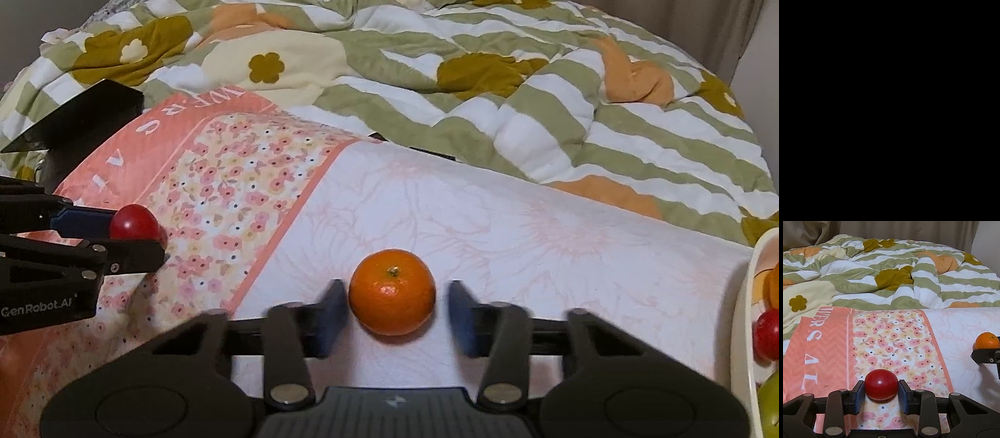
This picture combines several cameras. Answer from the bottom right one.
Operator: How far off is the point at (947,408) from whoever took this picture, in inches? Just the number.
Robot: 3.7
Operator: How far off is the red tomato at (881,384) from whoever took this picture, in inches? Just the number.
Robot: 5.4
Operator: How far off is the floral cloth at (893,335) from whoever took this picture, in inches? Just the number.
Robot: 8.4
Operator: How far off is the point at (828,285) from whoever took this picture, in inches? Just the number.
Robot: 21.8
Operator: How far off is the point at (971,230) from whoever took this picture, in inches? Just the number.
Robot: 42.0
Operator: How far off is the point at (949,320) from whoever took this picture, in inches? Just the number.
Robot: 9.6
